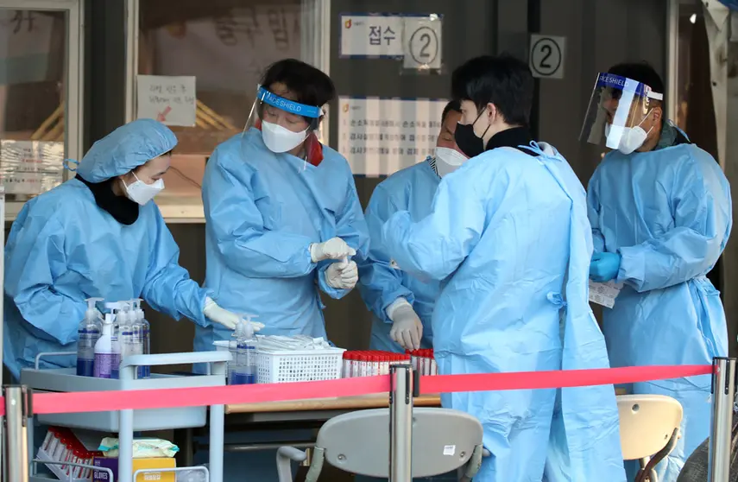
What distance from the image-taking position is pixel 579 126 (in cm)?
1141

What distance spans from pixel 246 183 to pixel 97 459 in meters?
1.65

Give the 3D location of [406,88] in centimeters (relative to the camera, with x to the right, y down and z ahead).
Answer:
(20, -82, 1097)

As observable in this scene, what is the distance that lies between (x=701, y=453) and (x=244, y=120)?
13.8 feet

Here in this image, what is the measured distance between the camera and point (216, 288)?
752 centimetres

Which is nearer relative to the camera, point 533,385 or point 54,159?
point 533,385

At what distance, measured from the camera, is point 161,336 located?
10625 millimetres

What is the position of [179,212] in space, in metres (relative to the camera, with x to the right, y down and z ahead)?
(-0.98, -0.14, 10.53)

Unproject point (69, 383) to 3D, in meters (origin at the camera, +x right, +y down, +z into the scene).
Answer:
(-0.89, 0.43, 6.11)

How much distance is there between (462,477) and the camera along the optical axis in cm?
575

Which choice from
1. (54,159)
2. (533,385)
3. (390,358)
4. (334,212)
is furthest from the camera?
(54,159)

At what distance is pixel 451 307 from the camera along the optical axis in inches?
233

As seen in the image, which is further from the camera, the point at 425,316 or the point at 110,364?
the point at 425,316

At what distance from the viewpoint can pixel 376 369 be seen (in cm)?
656

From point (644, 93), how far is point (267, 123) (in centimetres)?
159

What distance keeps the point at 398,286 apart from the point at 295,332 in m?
0.49

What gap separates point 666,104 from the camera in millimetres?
11570

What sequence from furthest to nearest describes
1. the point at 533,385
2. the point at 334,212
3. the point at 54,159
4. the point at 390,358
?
the point at 54,159 → the point at 334,212 → the point at 390,358 → the point at 533,385

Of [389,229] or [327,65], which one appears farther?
[327,65]

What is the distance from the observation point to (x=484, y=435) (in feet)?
18.9

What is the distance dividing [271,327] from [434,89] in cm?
374

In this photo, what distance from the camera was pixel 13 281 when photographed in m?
6.97

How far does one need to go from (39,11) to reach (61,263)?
3555 millimetres
